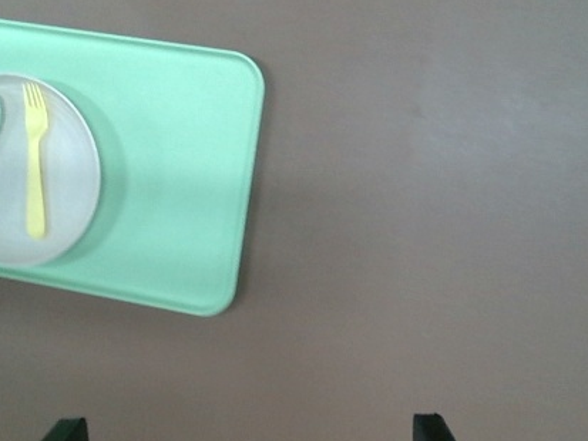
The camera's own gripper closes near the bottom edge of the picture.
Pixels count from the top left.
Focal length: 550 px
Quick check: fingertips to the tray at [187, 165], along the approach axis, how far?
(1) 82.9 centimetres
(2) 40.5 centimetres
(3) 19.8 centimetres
2
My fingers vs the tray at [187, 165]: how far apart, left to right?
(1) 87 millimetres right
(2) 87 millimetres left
2
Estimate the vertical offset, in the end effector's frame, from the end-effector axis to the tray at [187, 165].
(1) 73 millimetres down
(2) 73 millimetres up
2
